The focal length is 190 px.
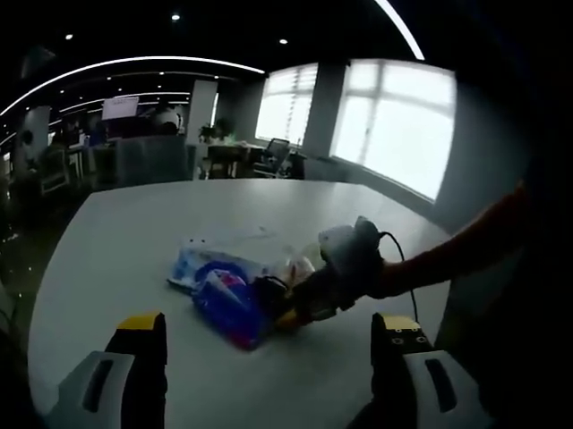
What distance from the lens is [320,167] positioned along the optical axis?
201.2 centimetres

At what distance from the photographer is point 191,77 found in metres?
3.557

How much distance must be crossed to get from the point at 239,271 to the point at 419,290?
51.9 centimetres

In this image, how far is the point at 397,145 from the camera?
5.706 feet

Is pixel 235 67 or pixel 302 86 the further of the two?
pixel 235 67

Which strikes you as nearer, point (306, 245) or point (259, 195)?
point (306, 245)

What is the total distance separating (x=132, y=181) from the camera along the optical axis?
81.6 cm

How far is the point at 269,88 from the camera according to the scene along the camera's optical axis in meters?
3.470

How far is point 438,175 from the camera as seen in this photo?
4.588 feet

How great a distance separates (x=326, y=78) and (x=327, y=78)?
0.075ft

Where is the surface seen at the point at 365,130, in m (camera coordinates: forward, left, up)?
(2.056, -1.096, 1.218)

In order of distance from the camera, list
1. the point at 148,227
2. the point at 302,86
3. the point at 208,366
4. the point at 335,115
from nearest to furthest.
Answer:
1. the point at 208,366
2. the point at 148,227
3. the point at 335,115
4. the point at 302,86

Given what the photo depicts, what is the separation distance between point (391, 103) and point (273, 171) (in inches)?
68.99

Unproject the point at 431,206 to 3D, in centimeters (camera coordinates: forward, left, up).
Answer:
(149.7, -156.2, 19.1)

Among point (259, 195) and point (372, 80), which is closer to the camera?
point (259, 195)

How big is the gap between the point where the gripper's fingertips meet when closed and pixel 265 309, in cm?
19.3

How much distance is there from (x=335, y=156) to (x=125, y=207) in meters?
2.580

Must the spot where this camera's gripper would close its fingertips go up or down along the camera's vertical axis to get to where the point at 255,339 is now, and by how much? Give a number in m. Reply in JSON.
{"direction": "down", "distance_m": 0.133}

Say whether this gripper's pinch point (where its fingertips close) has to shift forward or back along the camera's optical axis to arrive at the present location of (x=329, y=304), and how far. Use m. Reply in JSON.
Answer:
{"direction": "forward", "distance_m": 0.130}

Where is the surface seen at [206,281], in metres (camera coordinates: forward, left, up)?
(0.314, 0.134, -0.102)

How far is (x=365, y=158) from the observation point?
2.149 m

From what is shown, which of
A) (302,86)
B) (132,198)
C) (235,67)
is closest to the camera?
(132,198)

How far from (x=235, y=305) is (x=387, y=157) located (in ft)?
7.521

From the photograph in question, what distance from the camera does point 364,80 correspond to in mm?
1828

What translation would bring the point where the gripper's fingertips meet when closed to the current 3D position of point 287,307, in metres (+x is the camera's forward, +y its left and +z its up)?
(0.161, -0.014, -0.082)

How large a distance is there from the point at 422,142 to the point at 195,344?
233.1 centimetres

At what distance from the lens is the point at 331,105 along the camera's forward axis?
7.588 ft
